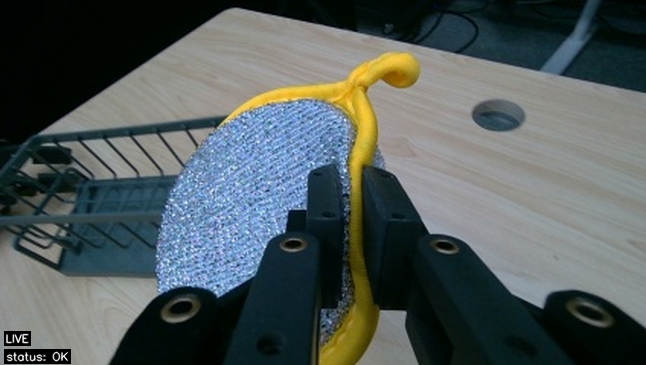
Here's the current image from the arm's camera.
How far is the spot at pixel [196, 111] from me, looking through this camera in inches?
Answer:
17.8 inches
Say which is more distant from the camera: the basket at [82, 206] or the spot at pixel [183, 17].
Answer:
the spot at pixel [183, 17]
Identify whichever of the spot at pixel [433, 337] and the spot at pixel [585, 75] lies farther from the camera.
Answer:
the spot at pixel [585, 75]
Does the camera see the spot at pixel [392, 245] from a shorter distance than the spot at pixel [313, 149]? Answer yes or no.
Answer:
yes
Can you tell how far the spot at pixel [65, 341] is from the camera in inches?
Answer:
11.0 inches
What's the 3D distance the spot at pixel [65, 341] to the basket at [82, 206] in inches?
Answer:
4.8 inches
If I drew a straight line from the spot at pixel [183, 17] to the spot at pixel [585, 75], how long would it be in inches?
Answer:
52.5 inches
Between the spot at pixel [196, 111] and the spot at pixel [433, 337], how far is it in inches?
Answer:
17.6 inches
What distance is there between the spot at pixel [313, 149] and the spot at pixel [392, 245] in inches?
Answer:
2.2 inches
